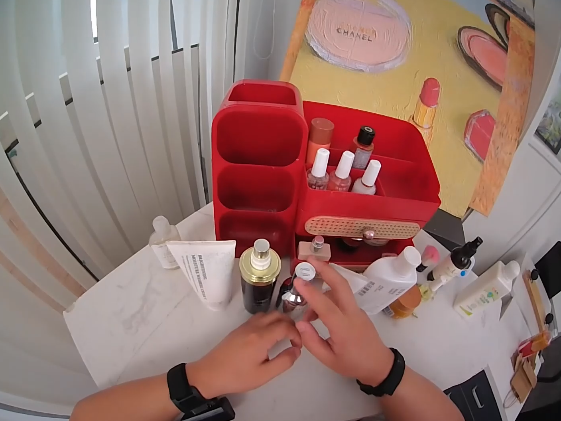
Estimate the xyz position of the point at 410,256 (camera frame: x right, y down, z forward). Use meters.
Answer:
(0.154, 0.053, 0.257)

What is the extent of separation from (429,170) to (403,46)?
65.8cm

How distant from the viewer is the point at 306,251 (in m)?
0.342

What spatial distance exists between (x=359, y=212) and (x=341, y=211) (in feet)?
0.089

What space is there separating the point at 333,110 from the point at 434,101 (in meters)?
0.607

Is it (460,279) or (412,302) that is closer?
(412,302)

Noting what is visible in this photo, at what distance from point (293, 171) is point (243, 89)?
0.475ft

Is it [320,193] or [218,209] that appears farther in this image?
[218,209]

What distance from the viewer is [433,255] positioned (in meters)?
0.399

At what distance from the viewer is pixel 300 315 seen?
316 millimetres

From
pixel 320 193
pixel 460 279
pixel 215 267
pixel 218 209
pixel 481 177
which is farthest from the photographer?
pixel 481 177

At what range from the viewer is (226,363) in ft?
0.740

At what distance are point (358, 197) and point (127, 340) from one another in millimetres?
406

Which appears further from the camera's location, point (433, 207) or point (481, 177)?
point (481, 177)

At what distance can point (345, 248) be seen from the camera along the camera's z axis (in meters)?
0.427

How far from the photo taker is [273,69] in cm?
126.8

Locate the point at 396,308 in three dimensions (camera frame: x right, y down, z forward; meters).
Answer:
(0.187, 0.155, 0.338)

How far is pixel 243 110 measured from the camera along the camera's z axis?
11.06 inches

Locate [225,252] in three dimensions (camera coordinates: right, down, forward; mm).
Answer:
(-58, 44, 251)

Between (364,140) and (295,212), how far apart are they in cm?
14.8

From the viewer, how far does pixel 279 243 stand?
430 millimetres

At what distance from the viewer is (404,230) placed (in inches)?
14.03

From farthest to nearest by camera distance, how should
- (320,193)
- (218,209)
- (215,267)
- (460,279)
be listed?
(460,279)
(218,209)
(320,193)
(215,267)
